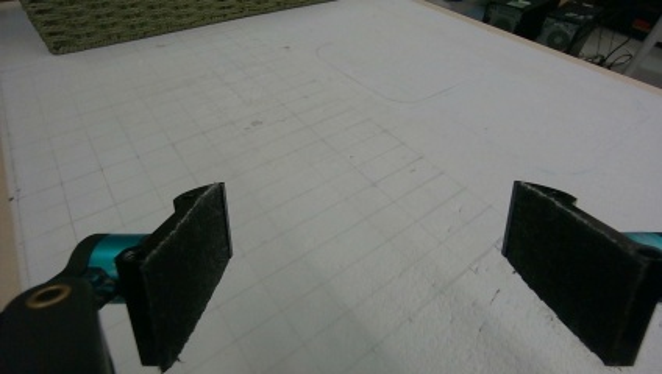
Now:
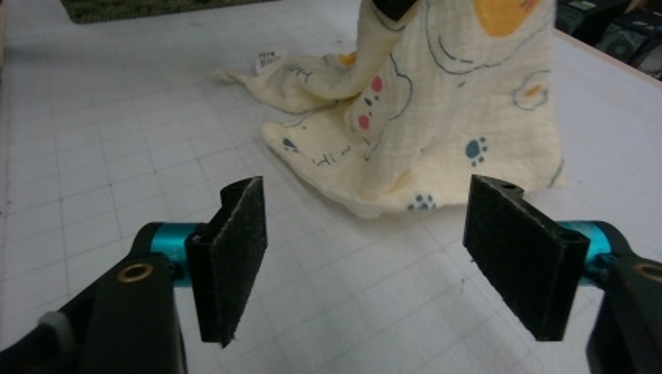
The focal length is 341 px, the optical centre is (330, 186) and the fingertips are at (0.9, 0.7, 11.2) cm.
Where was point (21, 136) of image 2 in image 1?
[20, 143]
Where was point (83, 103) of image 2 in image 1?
[70, 114]
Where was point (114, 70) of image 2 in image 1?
[94, 87]
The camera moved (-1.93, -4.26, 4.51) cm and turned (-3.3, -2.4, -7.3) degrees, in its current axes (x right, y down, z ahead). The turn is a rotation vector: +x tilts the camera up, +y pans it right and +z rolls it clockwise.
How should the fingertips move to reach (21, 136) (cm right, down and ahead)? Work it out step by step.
Same point in image 1: (20, 143)
Lens distortion: small
With the camera's turn undone = (20, 143) rotated by (3.3, 2.4, 7.3) degrees = (51, 87)
Shift in y = 87 - 136 = -49 px
Pixels from centre = 87 - 186 = -99 px
Depth = (focal length * move down - pixels from centre * move ahead) / shift = (341 * (-4.26) - (-99) * 4.51) / (-49) = (-1452.66 - (-446.49)) / (-49) = -1006.17 / (-49) = 20.5 cm
Right of the camera ≈ -18.8 cm
Down from the camera ≈ -3.0 cm
From the fingertips = (right, down, depth) - fingertips = (-18.8, -3.0, 20.5) - (0.9, 0.7, 11.2) = (-19.7, -3.7, 9.3) cm
Would the fingertips close on that exact spot? no
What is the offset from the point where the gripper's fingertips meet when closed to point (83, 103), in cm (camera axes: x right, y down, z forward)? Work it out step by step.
Same point in image 1: (70, 114)
Lens distortion: small
With the camera's turn undone = (70, 114) rotated by (3.3, 2.4, 7.3) degrees = (100, 64)
Shift in y = 64 - 103 = -39 px
Pixels from centre = 64 - 186 = -122 px
Depth = (focal length * move down - pixels from centre * move ahead) / shift = (341 * (-4.26) - (-122) * 4.51) / (-39) = (-1452.66 - (-550.22)) / (-39) = -902.44 / (-39) = 23.1 cm
Right of the camera ≈ -16.9 cm
Down from the camera ≈ -5.7 cm
From the fingertips = (right, down, depth) - fingertips = (-16.9, -5.7, 23.1) - (0.9, 0.7, 11.2) = (-17.8, -6.4, 11.9) cm
Would the fingertips close on that exact spot? no
